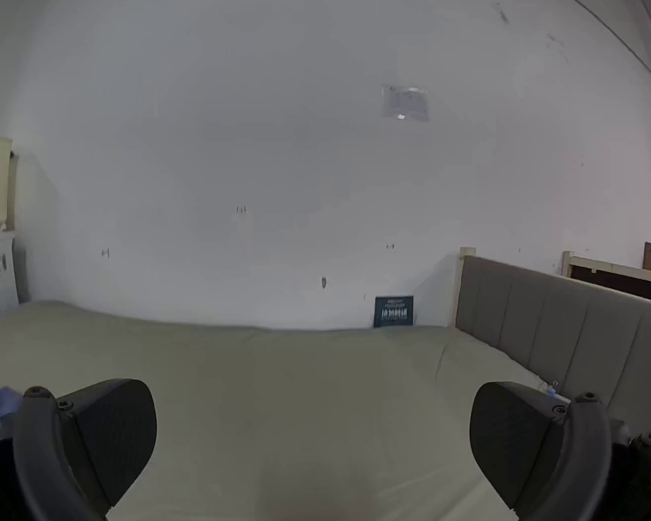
[request] Depth estimate for the point at 308,491, please.
[reply] 0.357 m
[request] Depth estimate for the point at 447,370, please.
[reply] 0.743 m
[request] Depth estimate for the point at 196,362, please.
[reply] 0.749 m
[request] Depth estimate for the point at 371,277, please.
[reply] 1.153 m
[request] Depth estimate for the point at 252,124, please.
[reply] 1.014 m
[request] Depth estimate for the point at 370,147, please.
[reply] 1.079 m
[request] Based on this photo, what's the distance between the point at 371,277 and the point at 370,147?
[reply] 0.534 m
[request] Please report the distance between the lens and the point at 285,269.
[reply] 1.107 m
